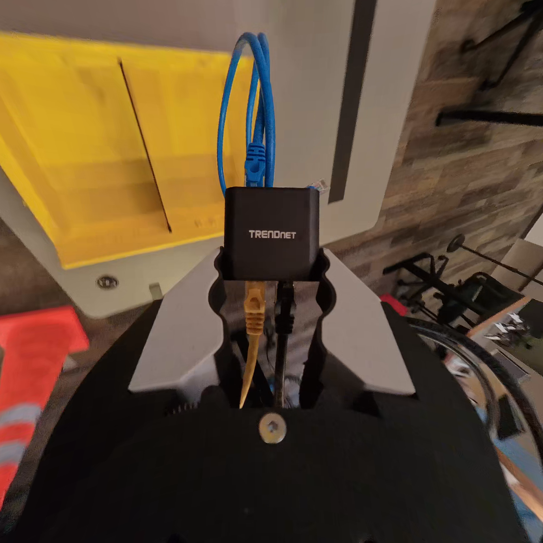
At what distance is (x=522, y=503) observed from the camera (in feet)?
14.139

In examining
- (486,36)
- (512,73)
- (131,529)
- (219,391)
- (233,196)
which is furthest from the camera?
(512,73)

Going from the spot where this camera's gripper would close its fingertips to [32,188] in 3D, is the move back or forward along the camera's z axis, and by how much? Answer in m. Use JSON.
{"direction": "forward", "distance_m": 0.125}

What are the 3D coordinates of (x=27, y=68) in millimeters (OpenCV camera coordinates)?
(-273, -226, 254)

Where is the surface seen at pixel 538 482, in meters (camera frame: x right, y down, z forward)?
(4.687, 3.708, 4.001)

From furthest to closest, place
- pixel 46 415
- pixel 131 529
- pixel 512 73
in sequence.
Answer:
pixel 512 73 → pixel 46 415 → pixel 131 529

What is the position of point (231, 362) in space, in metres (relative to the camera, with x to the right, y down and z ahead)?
(-0.276, 0.629, 1.582)

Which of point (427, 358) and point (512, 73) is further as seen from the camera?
point (512, 73)

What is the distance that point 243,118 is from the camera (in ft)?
1.223

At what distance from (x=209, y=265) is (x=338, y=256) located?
1.802 m

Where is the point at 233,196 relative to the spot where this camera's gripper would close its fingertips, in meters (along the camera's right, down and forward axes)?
(-0.021, -0.026, -0.027)

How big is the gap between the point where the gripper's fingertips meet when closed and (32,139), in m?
0.361

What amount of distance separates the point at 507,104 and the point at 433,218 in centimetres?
90.4

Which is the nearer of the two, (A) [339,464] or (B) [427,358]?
(A) [339,464]

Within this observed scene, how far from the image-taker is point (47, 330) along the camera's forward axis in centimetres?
104.7

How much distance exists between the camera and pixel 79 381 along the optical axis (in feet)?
4.634

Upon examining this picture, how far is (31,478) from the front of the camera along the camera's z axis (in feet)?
5.664

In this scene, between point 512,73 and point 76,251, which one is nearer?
point 76,251

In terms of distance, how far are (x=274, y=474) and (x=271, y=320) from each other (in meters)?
1.974

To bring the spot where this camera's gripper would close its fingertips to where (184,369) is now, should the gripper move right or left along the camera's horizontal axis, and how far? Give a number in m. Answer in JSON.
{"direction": "left", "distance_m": 0.025}

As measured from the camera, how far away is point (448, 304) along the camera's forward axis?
2.177 meters

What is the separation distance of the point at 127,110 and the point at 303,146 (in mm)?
296

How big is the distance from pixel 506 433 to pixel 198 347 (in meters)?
2.569

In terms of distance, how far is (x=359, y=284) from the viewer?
0.100 meters

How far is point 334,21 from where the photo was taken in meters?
0.358

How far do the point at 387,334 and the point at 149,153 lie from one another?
0.403 m

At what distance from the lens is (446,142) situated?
1.636 metres
